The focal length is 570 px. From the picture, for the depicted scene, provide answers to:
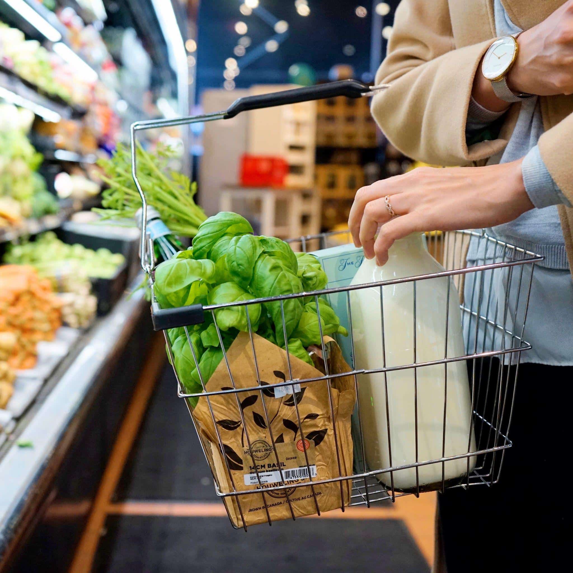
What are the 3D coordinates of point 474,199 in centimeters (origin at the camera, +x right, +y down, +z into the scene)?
(21, -10, 62)

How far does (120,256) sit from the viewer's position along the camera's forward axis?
351 cm

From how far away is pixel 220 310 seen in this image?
2.00ft

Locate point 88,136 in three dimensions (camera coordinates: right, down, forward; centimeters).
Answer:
(-133, -101, 384)

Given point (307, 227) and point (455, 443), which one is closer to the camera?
point (455, 443)

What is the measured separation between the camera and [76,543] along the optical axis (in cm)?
179

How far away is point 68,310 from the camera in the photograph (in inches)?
104

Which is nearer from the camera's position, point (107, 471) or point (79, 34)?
point (107, 471)

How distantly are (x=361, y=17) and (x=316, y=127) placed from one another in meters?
2.32

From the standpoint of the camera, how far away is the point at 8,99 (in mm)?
2559

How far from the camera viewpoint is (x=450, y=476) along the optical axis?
0.72 metres

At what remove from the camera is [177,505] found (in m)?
2.20

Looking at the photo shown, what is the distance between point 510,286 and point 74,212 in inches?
131

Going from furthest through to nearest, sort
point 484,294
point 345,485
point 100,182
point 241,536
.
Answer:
point 100,182 > point 241,536 > point 484,294 > point 345,485

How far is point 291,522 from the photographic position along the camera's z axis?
2.12 meters

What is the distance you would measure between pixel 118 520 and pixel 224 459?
1.67 m

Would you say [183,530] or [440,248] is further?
[183,530]

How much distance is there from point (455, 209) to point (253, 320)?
0.83 feet

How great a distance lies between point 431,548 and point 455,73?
170cm

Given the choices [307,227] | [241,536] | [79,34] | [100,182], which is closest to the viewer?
[241,536]

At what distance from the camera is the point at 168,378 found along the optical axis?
12.0 ft

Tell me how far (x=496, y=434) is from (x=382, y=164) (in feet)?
25.4

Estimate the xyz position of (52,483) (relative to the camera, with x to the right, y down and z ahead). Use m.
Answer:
(-0.64, 0.54, 1.55)
